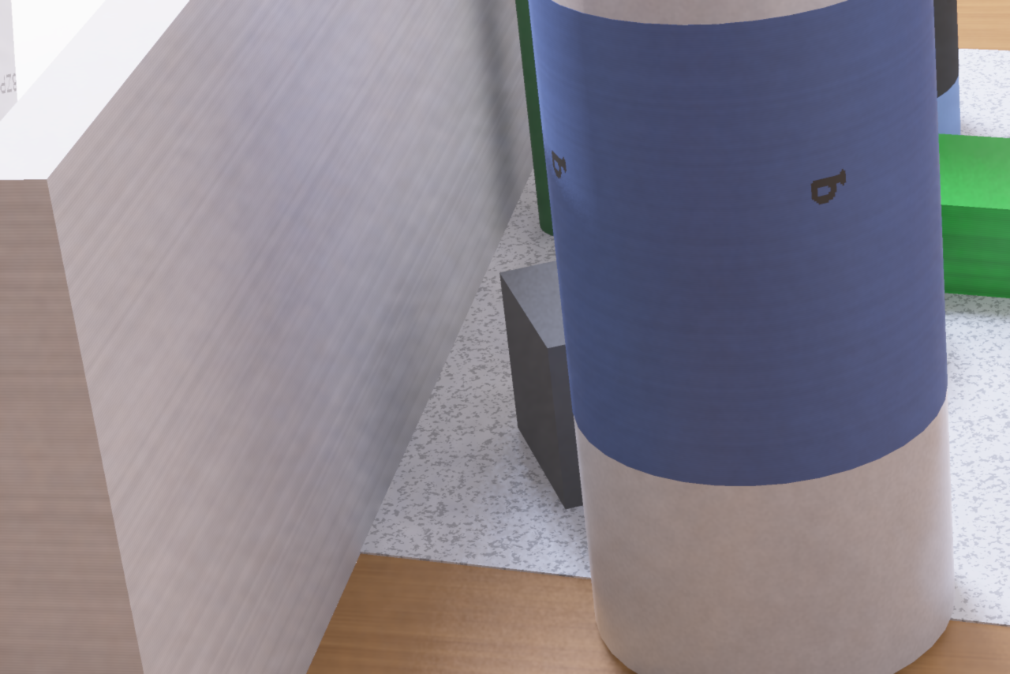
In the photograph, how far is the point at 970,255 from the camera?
1.835 ft

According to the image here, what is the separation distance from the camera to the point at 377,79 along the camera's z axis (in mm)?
513

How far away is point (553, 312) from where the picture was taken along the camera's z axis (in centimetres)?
50.4

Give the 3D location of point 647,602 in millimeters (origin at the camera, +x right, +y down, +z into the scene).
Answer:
(23, 42, 449)

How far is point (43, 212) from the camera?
1.188 ft

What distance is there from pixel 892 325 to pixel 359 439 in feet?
0.378

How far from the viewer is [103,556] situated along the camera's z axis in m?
0.386

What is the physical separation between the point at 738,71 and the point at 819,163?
0.064 ft

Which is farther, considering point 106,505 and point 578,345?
point 578,345

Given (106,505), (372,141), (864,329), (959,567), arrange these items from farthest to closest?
(372,141) > (959,567) > (864,329) > (106,505)

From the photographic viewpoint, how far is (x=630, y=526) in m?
0.444

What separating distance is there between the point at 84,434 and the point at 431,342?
17.9 centimetres

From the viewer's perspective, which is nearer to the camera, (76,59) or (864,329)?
(76,59)

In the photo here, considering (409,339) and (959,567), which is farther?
(409,339)

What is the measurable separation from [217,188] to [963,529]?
0.484 ft

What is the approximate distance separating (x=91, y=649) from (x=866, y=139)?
13.2cm

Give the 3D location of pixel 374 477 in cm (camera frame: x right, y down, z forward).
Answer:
(-2.4, 2.5, 51.1)

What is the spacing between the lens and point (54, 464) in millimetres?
380

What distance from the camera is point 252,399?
1.448 ft

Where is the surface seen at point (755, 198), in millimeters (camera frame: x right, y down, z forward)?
(36, -20, 407)

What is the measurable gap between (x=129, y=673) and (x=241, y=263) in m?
0.073

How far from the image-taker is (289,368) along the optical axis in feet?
1.511

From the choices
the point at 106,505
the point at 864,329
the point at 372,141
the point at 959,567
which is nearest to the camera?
the point at 106,505
